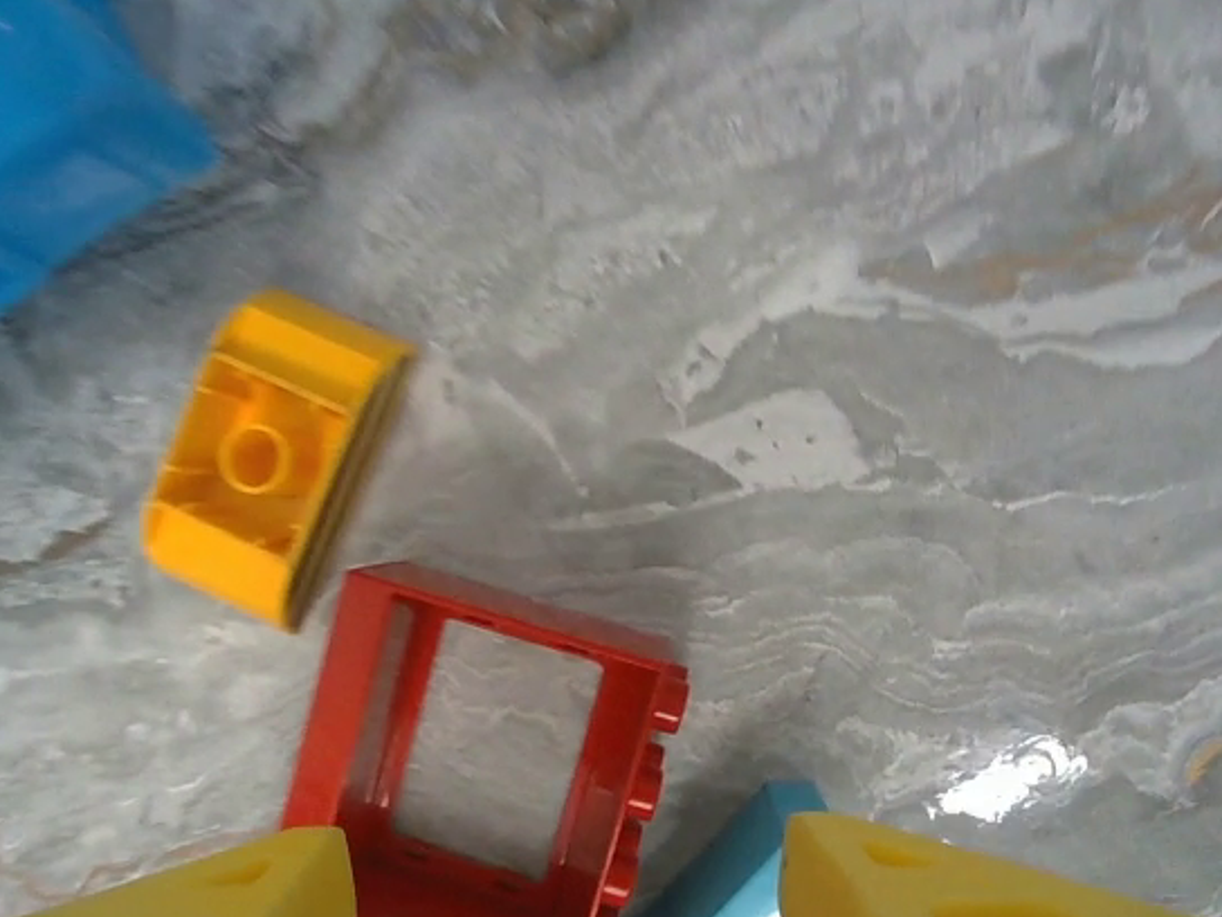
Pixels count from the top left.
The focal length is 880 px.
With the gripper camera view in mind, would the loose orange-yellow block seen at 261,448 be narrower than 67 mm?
yes
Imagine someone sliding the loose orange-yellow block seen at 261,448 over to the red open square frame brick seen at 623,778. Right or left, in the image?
right
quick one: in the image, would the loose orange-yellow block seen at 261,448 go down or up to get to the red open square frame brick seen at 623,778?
down
